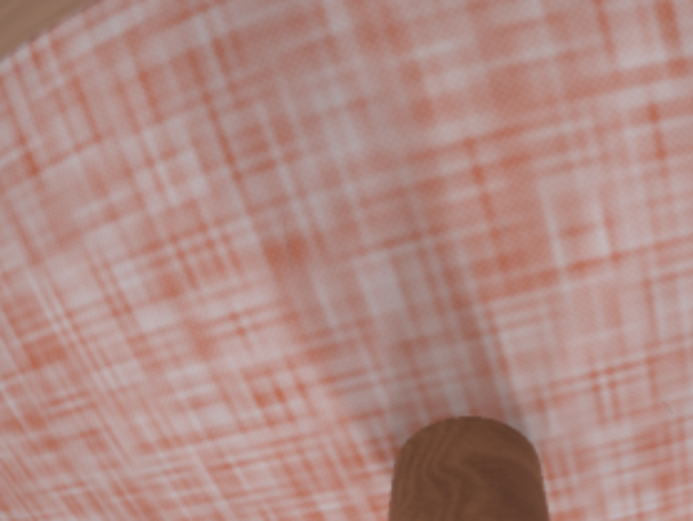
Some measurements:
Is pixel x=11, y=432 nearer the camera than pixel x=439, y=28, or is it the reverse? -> pixel x=439, y=28
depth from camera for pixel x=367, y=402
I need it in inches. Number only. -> 6.8
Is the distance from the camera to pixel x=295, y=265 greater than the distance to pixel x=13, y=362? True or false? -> false
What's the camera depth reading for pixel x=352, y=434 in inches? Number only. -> 7.0
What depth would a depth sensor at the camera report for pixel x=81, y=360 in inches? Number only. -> 7.2
